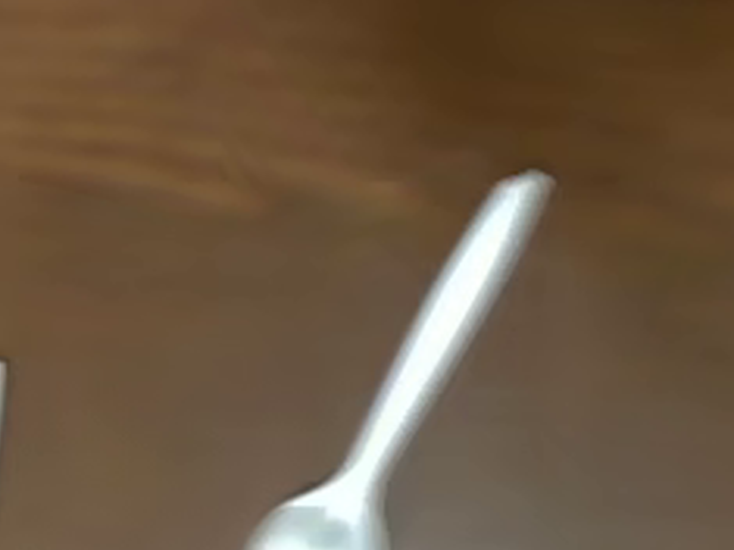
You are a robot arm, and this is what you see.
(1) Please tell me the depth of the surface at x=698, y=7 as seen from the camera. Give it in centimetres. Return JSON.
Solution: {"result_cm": 29.9}
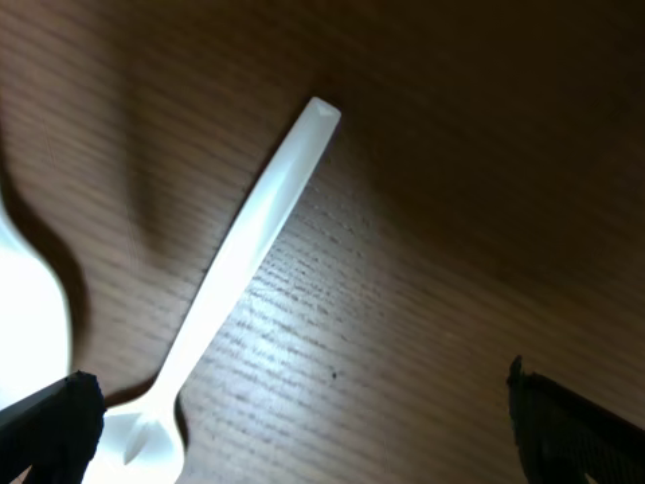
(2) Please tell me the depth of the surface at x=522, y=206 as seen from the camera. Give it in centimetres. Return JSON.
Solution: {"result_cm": 11.9}
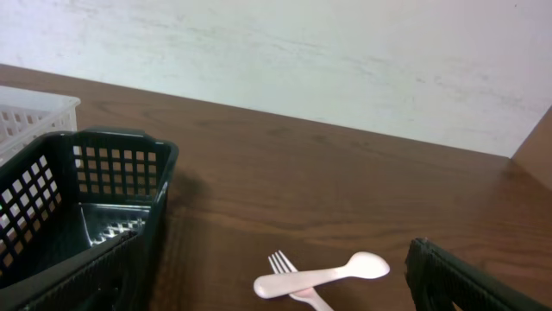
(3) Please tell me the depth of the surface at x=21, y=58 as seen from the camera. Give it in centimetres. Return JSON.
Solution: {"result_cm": 57.8}
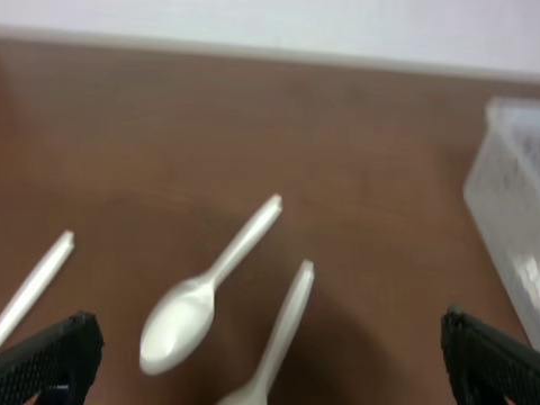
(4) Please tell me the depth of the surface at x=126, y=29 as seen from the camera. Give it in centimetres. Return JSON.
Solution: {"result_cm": 57.5}
